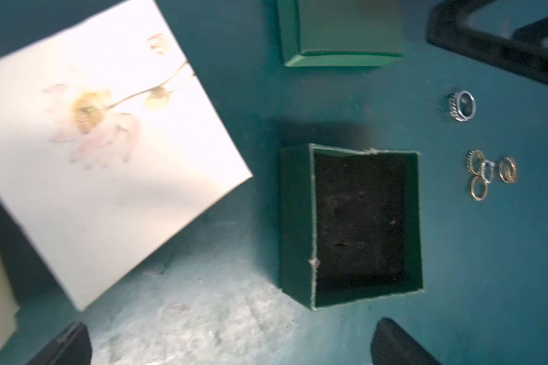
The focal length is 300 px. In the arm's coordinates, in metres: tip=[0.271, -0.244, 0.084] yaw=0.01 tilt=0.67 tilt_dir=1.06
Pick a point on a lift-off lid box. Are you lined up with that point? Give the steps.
Lift-off lid box: at (296, 226)
Spot straight below the gripper: (182, 263)
Error right in the picture ≈ 0.059 m
Error up in the picture ≈ 0.016 m
Picture right, in the arm's axes = (cos(yaw), sin(yaw)) = (cos(0.01), sin(0.01)) = (1.000, 0.010)
Picture up, in the arm's axes = (-sin(yaw), cos(yaw)) = (-0.010, 1.000)
Move = error right × picture right + error up × picture up = 0.059 × (1.000, 0.010) + 0.016 × (-0.010, 1.000) = (0.059, 0.017) m
Goal = tip + move = (0.271, -0.244) + (0.059, 0.017) = (0.330, -0.227) m
Length of the move = √(0.059² + 0.017²) = 0.061 m
Lined up (within 0.02 m)? 0.061 ≥ 0.02, so no
